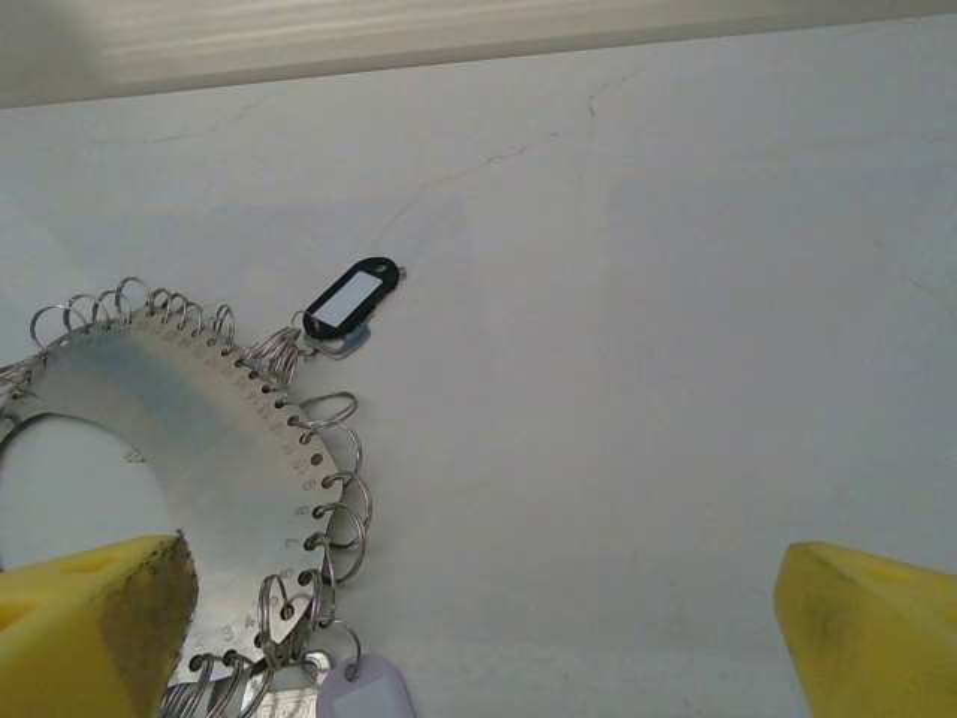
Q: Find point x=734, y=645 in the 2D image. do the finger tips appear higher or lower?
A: higher
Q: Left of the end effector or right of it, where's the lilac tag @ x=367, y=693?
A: left
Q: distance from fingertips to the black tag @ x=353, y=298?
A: 16.3 cm
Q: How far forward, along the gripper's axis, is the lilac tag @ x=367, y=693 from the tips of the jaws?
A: 2.4 cm
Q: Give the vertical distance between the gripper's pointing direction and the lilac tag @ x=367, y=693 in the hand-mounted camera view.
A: 6.9 cm down
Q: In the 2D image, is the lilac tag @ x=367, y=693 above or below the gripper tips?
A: below
